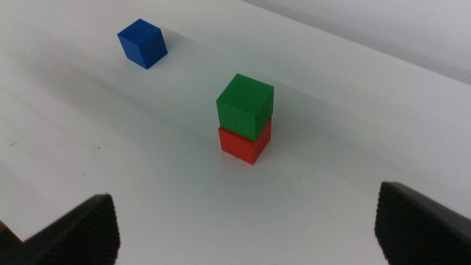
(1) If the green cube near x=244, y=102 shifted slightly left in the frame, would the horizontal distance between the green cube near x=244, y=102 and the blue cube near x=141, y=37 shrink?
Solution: yes
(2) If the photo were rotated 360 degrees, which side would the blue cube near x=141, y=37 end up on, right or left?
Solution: left
